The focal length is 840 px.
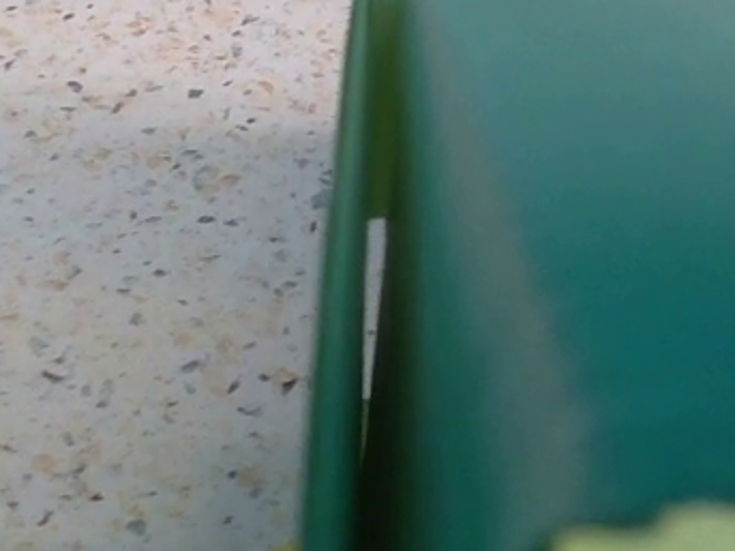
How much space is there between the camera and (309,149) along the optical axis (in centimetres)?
16.7

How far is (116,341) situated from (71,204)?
0.106 ft

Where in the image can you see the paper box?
[695, 198]

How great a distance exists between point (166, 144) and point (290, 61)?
0.034 m

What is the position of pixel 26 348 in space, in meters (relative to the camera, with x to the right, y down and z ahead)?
(-0.058, 0.012, 0.141)

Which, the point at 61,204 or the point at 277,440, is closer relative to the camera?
the point at 277,440

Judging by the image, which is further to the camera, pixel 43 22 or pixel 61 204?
pixel 43 22

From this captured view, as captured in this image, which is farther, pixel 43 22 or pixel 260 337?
pixel 43 22

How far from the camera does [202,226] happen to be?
15.6cm

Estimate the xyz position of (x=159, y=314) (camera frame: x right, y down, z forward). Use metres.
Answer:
(-0.036, 0.007, 0.146)

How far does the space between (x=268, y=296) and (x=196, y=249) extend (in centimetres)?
1.7

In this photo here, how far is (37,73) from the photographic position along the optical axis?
0.177 metres

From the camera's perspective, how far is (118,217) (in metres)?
0.156

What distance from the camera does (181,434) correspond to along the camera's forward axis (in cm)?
13.4

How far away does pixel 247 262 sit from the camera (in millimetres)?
152

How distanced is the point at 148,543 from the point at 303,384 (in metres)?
0.034

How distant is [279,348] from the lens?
0.143 m

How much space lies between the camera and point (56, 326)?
0.470 feet
